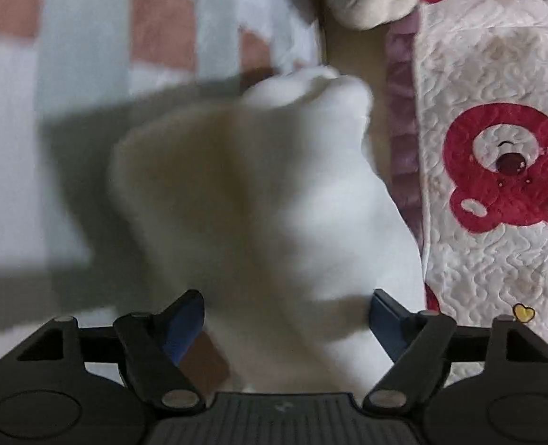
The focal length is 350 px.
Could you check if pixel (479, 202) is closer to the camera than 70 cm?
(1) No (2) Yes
(2)
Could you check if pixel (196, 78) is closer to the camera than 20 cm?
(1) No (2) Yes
(1)
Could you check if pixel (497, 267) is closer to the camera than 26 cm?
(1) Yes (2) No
(2)
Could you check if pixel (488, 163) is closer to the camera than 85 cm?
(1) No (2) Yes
(2)
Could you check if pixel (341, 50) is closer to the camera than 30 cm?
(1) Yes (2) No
(2)
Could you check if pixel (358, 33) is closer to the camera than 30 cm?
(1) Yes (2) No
(2)
